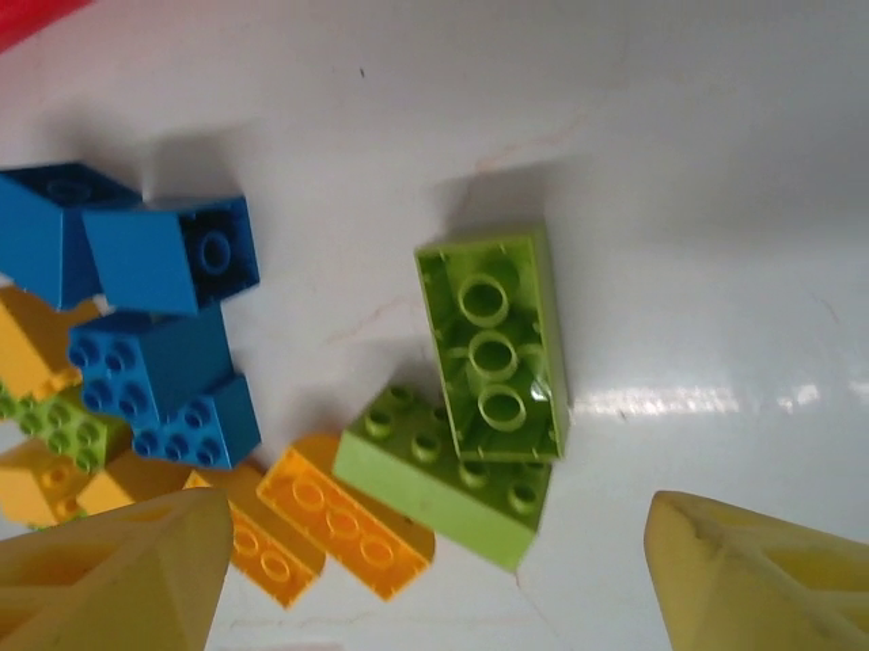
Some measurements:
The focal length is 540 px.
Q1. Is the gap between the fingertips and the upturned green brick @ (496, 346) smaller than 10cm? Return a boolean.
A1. True

